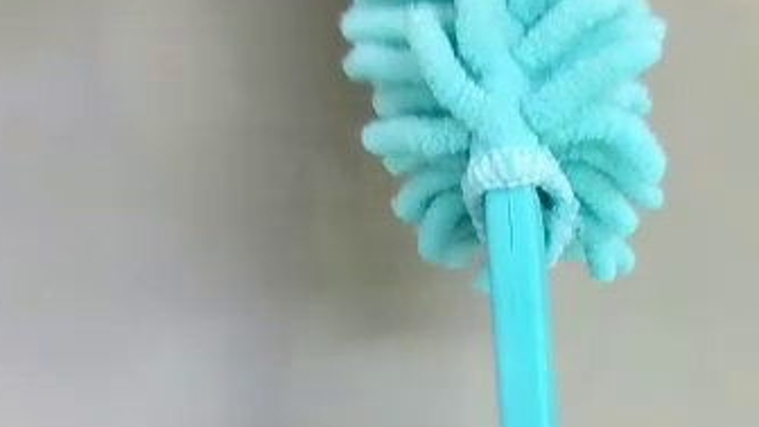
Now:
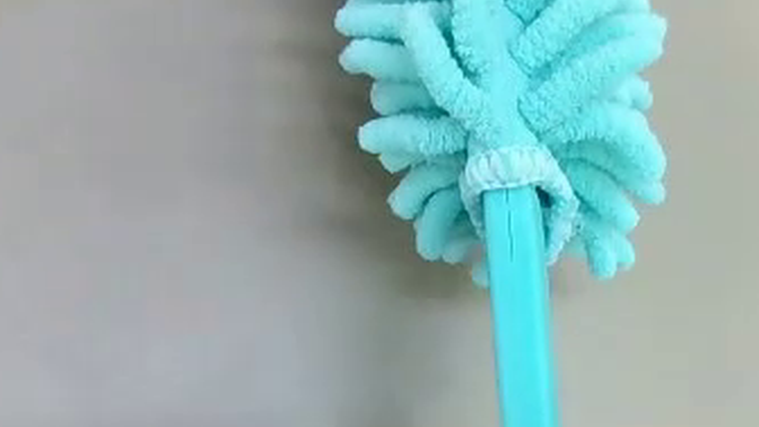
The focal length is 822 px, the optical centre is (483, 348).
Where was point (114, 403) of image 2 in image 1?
[222, 349]
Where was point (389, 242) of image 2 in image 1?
hidden
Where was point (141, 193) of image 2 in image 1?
[233, 186]
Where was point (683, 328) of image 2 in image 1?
[647, 278]
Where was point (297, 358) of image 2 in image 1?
[361, 308]
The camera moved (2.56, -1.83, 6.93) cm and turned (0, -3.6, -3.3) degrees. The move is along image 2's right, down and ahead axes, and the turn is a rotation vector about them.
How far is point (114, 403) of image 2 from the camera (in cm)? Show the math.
In image 1: (222, 349)
Lens distortion: too large to triangulate
Estimated depth ≈ 19.5 cm
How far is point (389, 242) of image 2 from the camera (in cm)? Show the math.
In image 1: hidden, so can't triangulate
Estimated depth ≈ 22.6 cm
